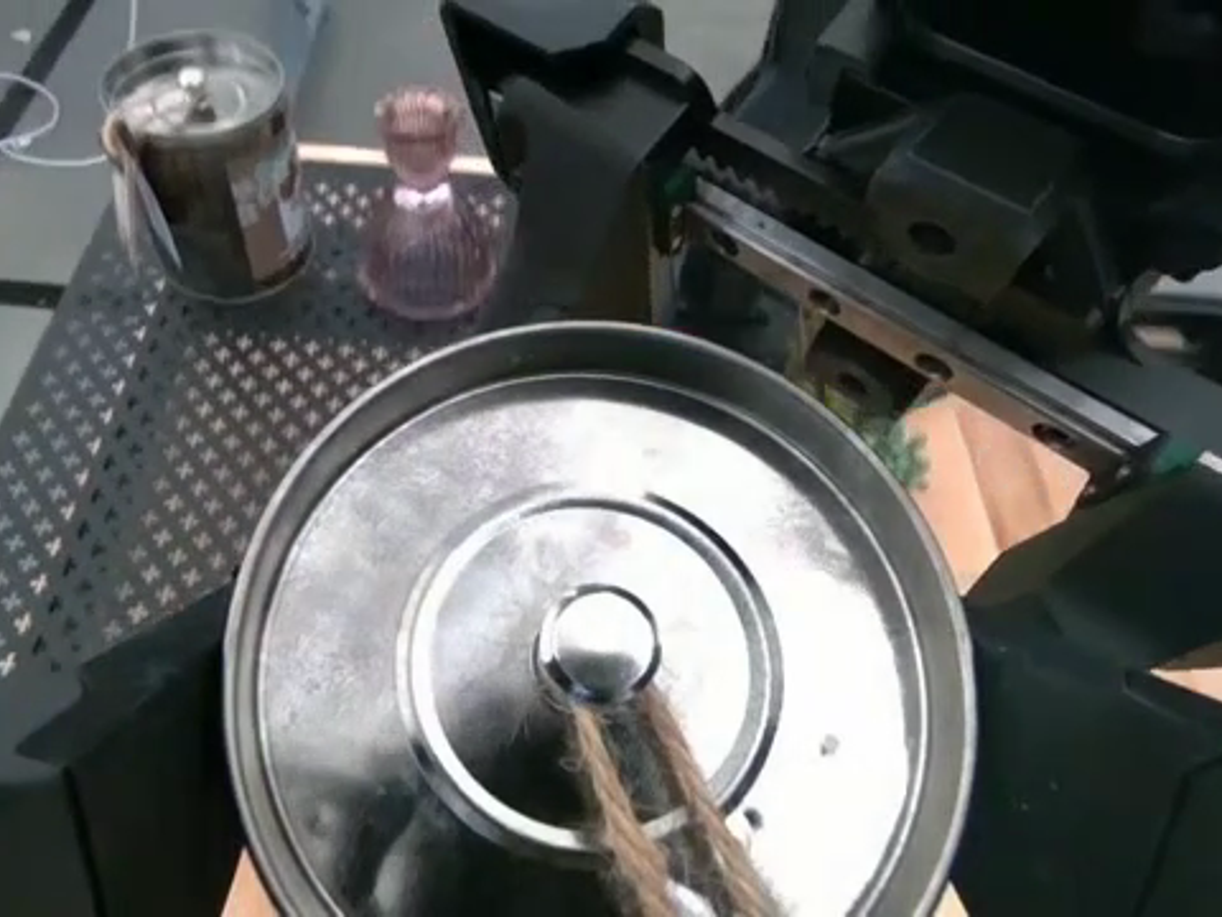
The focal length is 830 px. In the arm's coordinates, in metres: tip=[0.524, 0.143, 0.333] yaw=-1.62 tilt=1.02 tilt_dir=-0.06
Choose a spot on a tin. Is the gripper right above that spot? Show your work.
Tin: at (197, 98)
Where the gripper would land: (582, 609)
Offset right in the image ≈ -0.137 m
Offset up in the image ≈ 0.279 m
Image right, in the arm's axes = (cos(yaw), sin(yaw)) = (cos(-1.62), sin(-1.62)) = (-0.049, -0.999)
Image up, in the arm's axes = (-sin(yaw), cos(yaw)) = (0.999, -0.049)
Move = offset right × image right + offset up × image up = -0.137 × (-0.049, -0.999) + 0.279 × (0.999, -0.049) = (0.285, 0.123) m
Goal = tip + move = (0.524, 0.143) + (0.285, 0.123) = (0.809, 0.266) m
Distance to move = √(0.285² + 0.123²) = 0.310 m
Lined up (within 0.02 m)? 0.310 ≥ 0.02, so no
